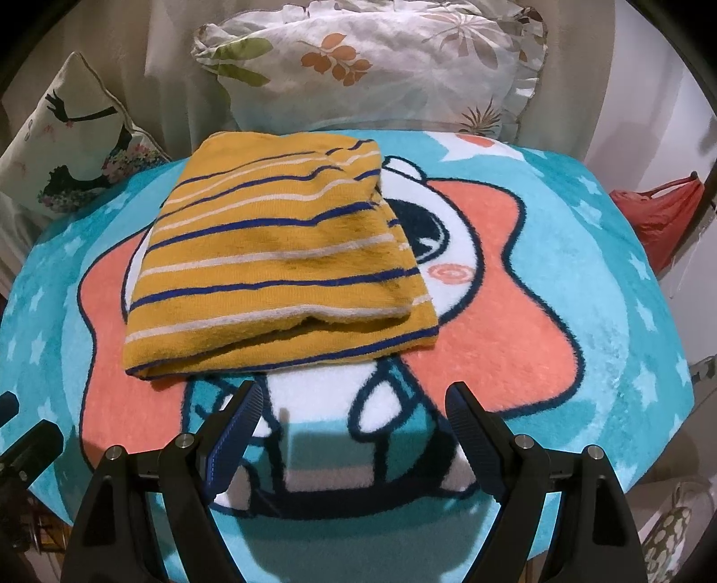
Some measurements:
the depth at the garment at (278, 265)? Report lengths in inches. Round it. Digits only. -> 6
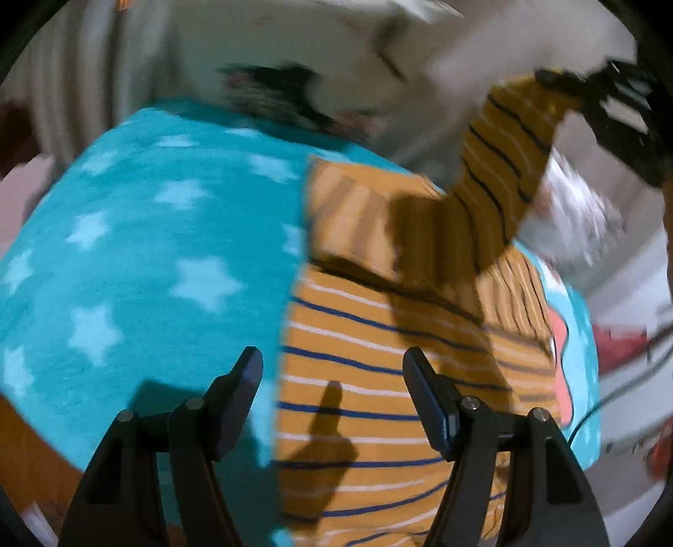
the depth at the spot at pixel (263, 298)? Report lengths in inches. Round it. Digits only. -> 8
